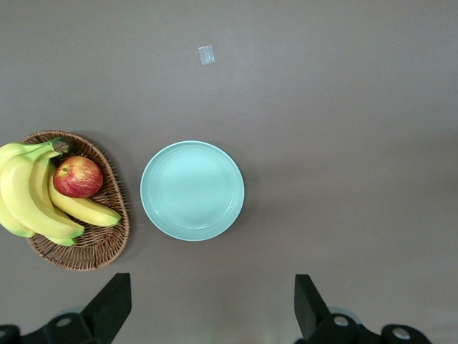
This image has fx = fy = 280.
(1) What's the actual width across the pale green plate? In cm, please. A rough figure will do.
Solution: The pale green plate: about 20 cm.
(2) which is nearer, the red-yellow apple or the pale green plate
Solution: the red-yellow apple
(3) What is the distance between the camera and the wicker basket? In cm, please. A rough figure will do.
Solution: About 57 cm.
